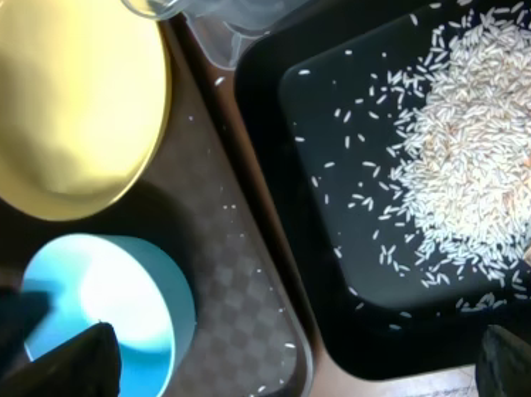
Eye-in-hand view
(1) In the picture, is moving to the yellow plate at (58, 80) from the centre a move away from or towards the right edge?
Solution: away from
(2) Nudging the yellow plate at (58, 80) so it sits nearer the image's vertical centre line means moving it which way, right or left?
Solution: right
